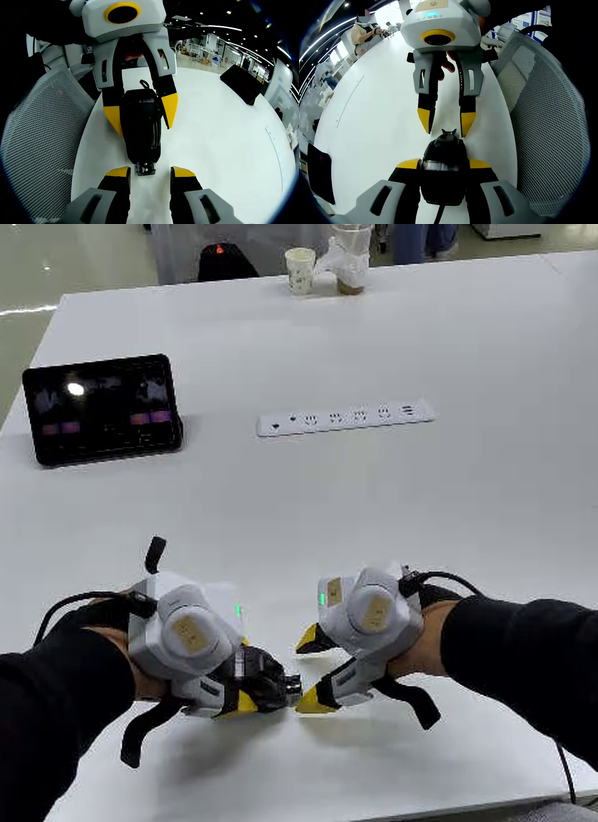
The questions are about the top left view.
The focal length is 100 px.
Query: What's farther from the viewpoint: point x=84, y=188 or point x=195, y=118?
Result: Point x=195, y=118.
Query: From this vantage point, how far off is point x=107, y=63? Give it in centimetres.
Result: Around 9.5 cm.
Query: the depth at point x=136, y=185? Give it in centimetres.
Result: Around 11.3 cm.
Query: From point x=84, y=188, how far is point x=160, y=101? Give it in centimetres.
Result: Around 17.3 cm.
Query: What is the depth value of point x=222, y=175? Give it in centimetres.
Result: Around 11.0 cm.
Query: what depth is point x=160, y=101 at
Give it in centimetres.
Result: Around 11.6 cm.
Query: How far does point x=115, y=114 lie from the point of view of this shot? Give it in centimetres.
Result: Around 11.4 cm.
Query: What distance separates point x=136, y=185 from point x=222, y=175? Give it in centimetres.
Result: Around 13.9 cm.
